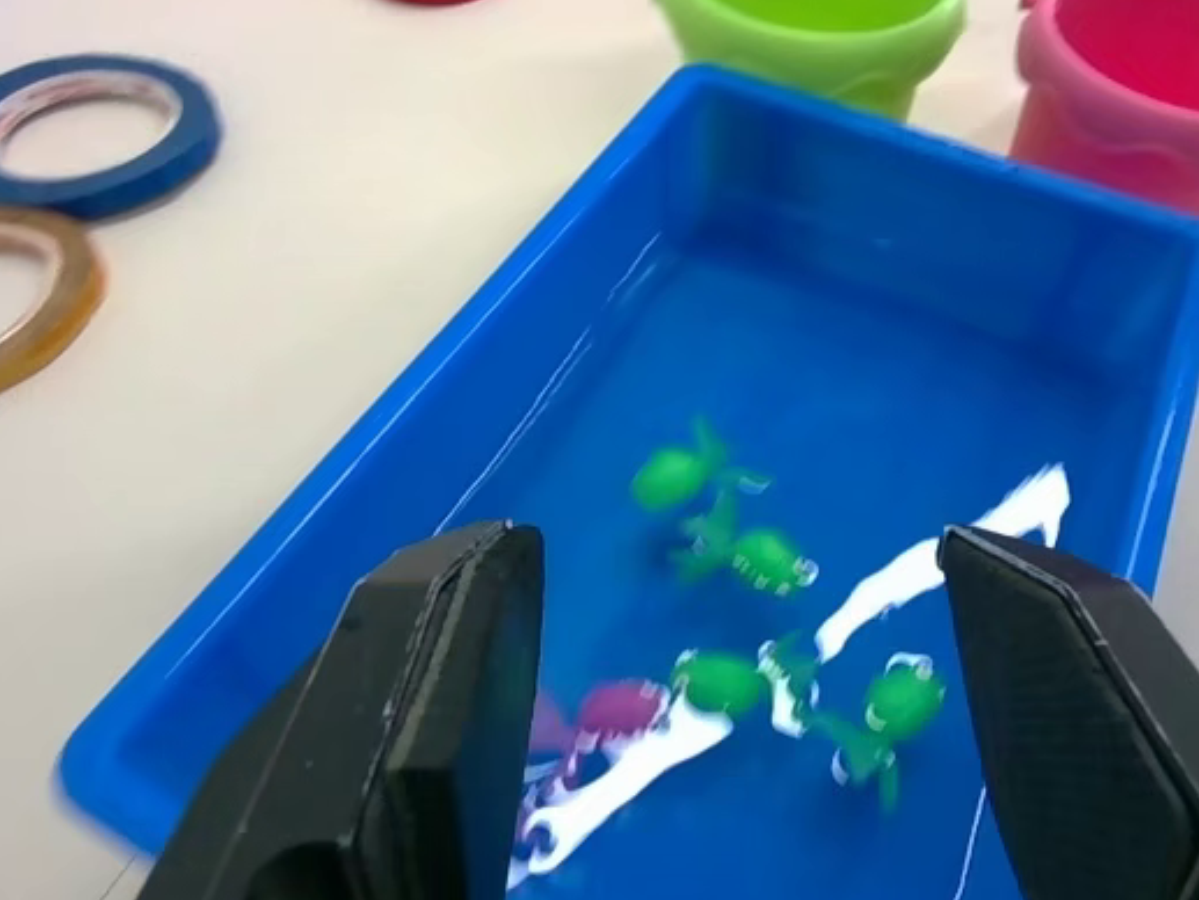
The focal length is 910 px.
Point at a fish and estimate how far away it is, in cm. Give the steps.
Pixel: (722, 680)
Opposite edges: (675, 670), (757, 695)
Apparent size = sqrt((757 - 675)^2 + (695 - 670)^2) = 86 px
True size: about 2.2 cm
Distance = focal length * true size / apparent size = 910 * 2.2 / 86 = 23.3 cm
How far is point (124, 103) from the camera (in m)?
0.41
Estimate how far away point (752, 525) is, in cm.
27.1
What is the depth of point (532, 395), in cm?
28.0
